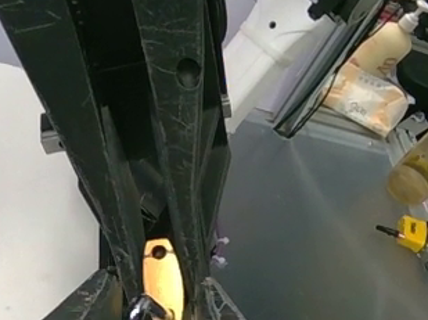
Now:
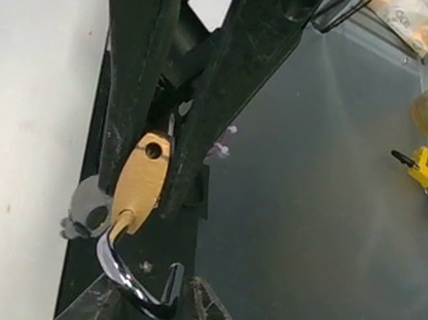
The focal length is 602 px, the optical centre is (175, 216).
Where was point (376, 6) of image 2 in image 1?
[331, 103]
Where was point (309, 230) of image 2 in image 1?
[315, 315]
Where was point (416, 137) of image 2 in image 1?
[397, 209]
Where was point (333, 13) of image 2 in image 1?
[294, 118]
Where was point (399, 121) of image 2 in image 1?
[378, 198]
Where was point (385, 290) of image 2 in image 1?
out of view
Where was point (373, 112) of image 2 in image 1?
[351, 196]
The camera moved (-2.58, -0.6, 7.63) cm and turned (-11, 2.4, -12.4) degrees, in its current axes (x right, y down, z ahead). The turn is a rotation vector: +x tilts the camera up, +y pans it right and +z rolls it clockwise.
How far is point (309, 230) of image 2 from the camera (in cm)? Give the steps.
Same point in image 1: (315, 315)
Lens distortion: small
Corrected for the turn = (315, 315) rotated by (11, -2.4, 12.4) degrees = (275, 223)
Disparity in x = 275 − 309 = -34 px
Pixels from centre = 275 − 175 = 100 px
Depth = (focal length × move right − pixels from centre × move ahead) / disparity = (602 × (-2.58) − 100 × 7.63) / (-34) = (-1553.16 − 763) / (-34) = -2316.16 / (-34) = 68.1 cm
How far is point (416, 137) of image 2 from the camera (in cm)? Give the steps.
Same point in image 1: (397, 209)
Lens distortion: small
Corrected for the turn = (397, 209) rotated by (11, -2.4, 12.4) degrees = (380, 139)
Disparity in x = 380 − 416 = -36 px
Pixels from centre = 380 − 175 = 205 px
Depth = (focal length × move right − pixels from centre × move ahead) / disparity = (602 × (-2.58) − 205 × 7.63) / (-36) = (-1553.16 − 1564.15) / (-36) = -3117.31 / (-36) = 86.6 cm
